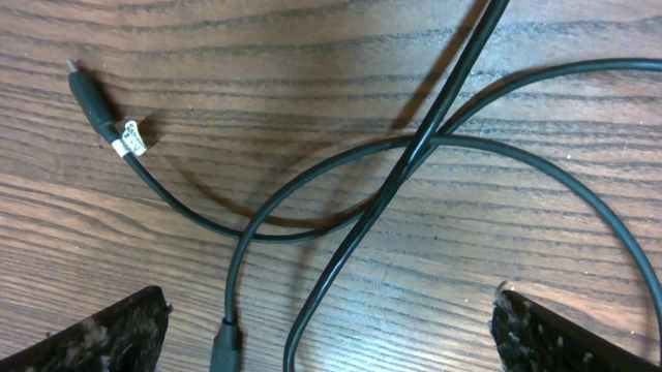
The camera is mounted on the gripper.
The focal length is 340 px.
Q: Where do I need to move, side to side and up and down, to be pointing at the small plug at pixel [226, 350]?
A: left 0.049 metres, then down 0.066 metres
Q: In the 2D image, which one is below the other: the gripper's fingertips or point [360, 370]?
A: point [360, 370]
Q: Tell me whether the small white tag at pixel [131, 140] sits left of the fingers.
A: yep
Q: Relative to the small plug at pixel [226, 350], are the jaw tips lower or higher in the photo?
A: higher
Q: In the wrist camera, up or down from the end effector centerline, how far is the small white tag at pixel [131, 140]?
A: up 0.033 metres
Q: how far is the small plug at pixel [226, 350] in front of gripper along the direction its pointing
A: 0.036 metres
